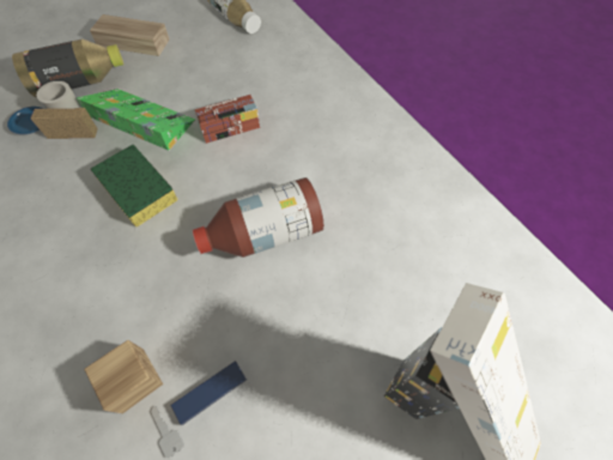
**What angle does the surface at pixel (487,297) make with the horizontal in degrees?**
33

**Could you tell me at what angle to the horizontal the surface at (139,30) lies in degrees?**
0

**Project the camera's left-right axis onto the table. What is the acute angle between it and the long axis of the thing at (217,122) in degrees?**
22

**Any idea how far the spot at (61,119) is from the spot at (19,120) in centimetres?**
10.4

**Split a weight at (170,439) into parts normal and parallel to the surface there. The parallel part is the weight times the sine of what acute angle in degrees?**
1

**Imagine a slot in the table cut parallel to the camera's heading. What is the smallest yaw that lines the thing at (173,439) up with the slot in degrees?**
36

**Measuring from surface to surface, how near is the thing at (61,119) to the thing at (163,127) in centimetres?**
1.2

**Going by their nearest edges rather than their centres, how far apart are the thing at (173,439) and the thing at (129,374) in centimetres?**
1.3

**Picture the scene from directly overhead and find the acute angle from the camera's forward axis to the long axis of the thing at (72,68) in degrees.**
69

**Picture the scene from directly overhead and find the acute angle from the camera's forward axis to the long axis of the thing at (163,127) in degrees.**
64

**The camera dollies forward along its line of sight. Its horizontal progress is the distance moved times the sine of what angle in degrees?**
29

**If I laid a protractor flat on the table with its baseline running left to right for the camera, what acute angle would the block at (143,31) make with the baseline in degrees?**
13

